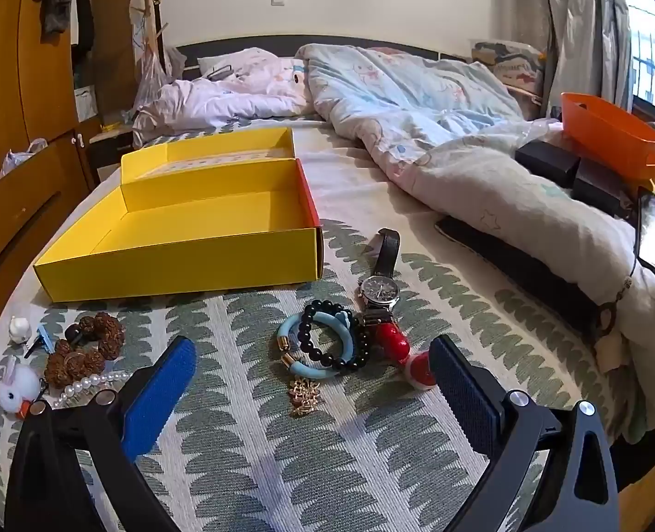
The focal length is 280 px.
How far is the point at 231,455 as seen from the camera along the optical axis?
151 millimetres

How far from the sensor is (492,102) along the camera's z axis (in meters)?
1.11

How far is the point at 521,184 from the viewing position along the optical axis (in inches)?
10.77

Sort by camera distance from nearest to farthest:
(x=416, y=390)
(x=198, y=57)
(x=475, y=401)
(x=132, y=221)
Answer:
(x=475, y=401) → (x=416, y=390) → (x=132, y=221) → (x=198, y=57)

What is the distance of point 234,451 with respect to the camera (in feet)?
0.50

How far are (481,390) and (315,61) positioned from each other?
1.30m

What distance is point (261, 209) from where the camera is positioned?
0.39 metres

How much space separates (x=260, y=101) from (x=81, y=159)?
4.024ft

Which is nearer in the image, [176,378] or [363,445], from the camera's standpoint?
[176,378]

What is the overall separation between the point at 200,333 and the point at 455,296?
24.3 centimetres

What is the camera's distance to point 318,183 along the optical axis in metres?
0.47

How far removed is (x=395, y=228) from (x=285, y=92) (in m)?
0.89

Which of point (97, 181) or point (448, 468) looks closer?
point (448, 468)

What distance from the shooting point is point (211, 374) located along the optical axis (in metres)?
0.20

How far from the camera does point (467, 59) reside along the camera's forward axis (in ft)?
4.98

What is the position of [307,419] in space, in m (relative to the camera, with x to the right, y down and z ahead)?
(-0.012, 0.104, 0.174)

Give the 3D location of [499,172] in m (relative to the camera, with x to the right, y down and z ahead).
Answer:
(0.221, -0.116, 0.302)

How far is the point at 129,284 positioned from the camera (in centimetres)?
22.6

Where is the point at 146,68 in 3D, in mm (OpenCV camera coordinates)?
(-898, -993, 959)

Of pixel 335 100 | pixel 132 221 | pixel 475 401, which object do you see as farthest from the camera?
pixel 335 100

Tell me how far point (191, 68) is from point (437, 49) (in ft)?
5.38

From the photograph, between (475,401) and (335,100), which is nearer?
(475,401)

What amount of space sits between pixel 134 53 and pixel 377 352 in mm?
1975
